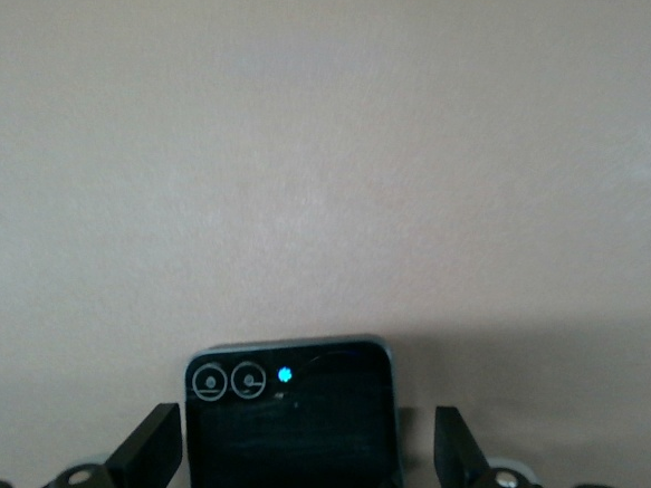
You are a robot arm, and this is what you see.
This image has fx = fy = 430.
Which side of the fingers is the small square black phone located at (294, 438) on, and how far over? In millimeters, please.
=> 4 to the left
